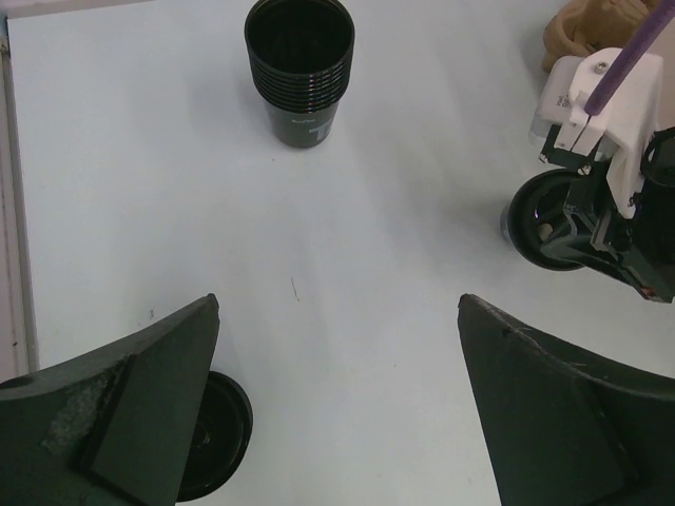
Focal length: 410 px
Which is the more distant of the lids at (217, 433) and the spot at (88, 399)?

lids at (217, 433)

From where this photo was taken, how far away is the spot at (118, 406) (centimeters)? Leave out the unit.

8.3

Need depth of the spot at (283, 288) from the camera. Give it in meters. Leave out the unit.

0.413

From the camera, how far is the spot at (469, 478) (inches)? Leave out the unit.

15.0

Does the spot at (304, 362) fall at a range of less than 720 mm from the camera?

Yep.

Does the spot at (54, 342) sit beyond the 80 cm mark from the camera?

Nope.

